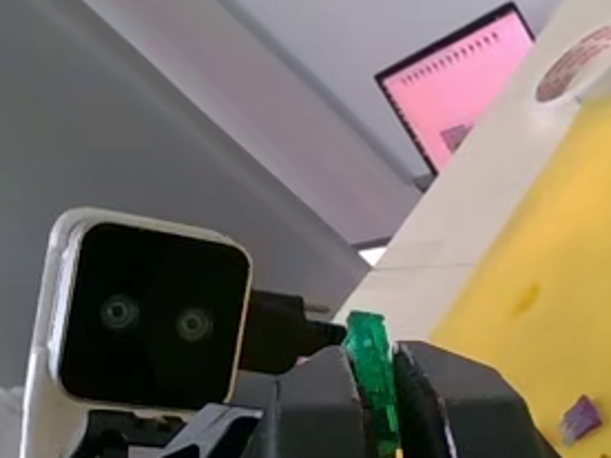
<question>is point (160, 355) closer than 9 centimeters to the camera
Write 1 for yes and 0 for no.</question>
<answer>0</answer>
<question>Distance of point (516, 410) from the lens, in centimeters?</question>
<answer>around 7.6 centimeters</answer>
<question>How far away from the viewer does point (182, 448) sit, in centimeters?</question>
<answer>around 13.4 centimeters</answer>
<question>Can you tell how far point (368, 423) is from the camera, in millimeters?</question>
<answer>around 75 millimeters</answer>
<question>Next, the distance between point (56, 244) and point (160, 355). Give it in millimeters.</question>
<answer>around 35 millimeters</answer>
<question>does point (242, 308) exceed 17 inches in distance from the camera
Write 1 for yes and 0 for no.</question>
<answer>0</answer>
